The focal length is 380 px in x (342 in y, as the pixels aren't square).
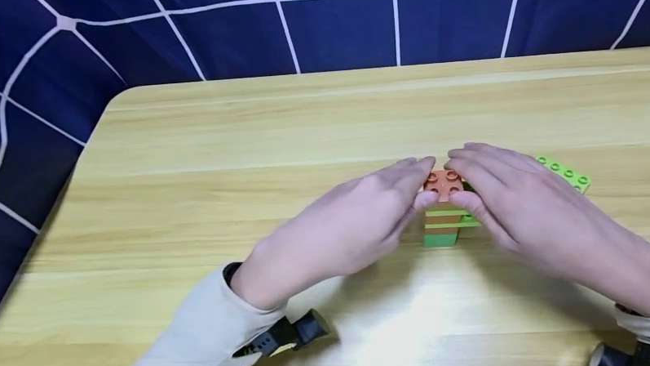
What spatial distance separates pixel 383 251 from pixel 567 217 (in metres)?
0.13

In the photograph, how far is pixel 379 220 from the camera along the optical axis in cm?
26.4

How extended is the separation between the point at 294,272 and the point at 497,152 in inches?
7.51

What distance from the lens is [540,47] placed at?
507 mm

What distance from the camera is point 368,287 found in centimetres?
38.8

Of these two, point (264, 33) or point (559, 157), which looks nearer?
point (559, 157)

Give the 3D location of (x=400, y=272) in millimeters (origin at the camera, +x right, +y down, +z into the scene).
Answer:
(79, 102, 389)

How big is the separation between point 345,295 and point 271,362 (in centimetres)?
9.4

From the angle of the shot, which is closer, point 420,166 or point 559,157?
point 420,166

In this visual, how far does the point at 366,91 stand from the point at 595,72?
313mm

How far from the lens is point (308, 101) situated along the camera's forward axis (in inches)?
20.65

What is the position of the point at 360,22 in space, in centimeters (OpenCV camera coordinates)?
(5.0, -24.8, 51.5)

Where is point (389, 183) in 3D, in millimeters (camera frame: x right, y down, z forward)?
(48, 0, 276)

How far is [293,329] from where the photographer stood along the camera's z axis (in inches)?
11.86

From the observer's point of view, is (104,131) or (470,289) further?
(104,131)

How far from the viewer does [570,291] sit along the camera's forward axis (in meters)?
0.34

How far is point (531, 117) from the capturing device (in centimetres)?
43.0

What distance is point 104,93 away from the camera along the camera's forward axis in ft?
2.08

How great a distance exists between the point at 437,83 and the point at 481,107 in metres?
0.08

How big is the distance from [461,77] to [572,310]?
34.6 cm

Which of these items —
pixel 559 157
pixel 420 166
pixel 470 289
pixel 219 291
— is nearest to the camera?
pixel 219 291

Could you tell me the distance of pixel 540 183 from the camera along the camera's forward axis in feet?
0.83

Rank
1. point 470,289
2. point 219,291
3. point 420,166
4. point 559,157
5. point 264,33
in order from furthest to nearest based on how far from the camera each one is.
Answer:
1. point 264,33
2. point 559,157
3. point 470,289
4. point 420,166
5. point 219,291
